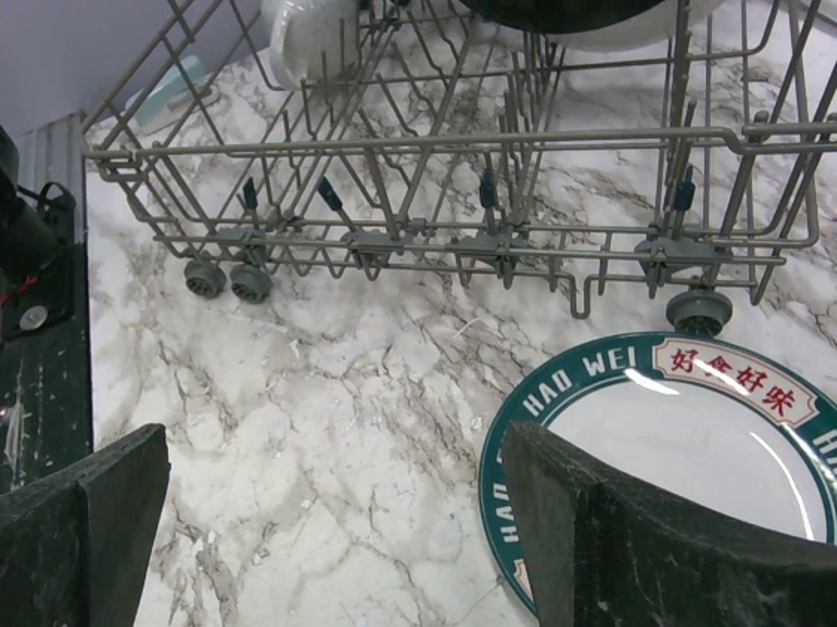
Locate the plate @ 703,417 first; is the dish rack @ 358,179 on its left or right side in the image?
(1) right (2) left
(2) left
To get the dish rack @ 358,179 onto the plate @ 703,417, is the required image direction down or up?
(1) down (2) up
(1) down
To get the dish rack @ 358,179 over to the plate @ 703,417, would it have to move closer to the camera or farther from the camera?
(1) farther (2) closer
(2) closer
